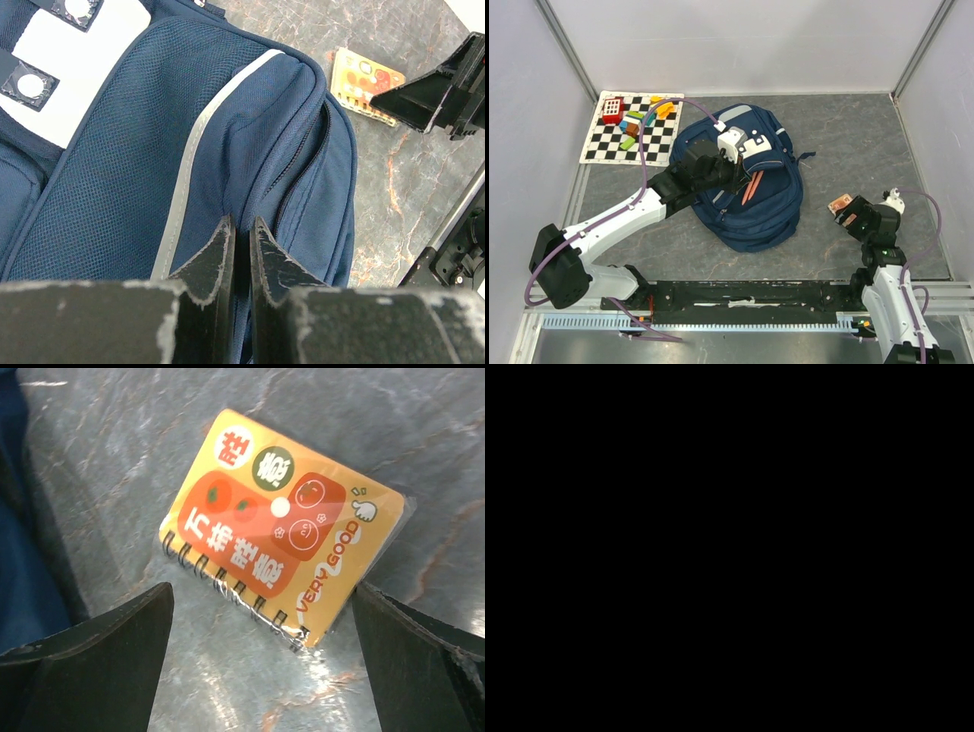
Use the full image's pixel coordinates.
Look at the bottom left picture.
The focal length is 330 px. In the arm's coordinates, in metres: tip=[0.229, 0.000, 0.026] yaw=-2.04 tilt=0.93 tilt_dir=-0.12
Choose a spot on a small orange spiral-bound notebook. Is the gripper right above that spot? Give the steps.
Small orange spiral-bound notebook: at (280, 527)
Spot straight below the gripper: (270, 585)
Gap right in the picture ≈ 0.004 m
Gap up in the picture ≈ 0.028 m
Picture right, in the arm's axes = (cos(yaw), sin(yaw)) = (cos(-2.04), sin(-2.04)) = (-0.452, -0.892)
Picture up, in the arm's axes = (-sin(yaw), cos(yaw)) = (0.892, -0.452)
Move = gap right × picture right + gap up × picture up = 0.004 × (-0.452, -0.892) + 0.028 × (0.892, -0.452) = (0.023, -0.016) m
New position = tip + move = (0.229, 0.000) + (0.023, -0.016) = (0.252, -0.016) m
Length of the move = √(0.023² + (-0.016)²) = 0.028 m
Lined up (within 0.02 m)? 0.028 ≥ 0.02, so no
